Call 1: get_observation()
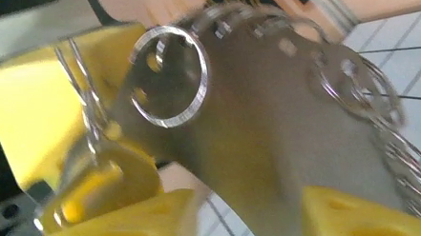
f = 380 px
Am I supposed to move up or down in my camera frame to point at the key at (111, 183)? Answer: up
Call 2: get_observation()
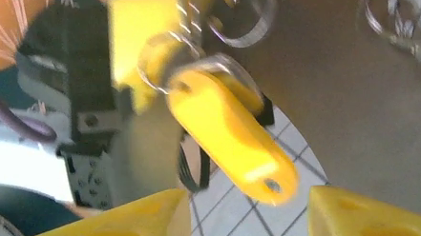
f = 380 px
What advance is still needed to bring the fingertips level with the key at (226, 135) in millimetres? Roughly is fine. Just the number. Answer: 22
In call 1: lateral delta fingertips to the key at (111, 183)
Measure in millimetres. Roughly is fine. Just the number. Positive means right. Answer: -30
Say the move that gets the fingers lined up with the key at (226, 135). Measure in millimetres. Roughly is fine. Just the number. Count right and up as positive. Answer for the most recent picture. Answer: (-6, 5)
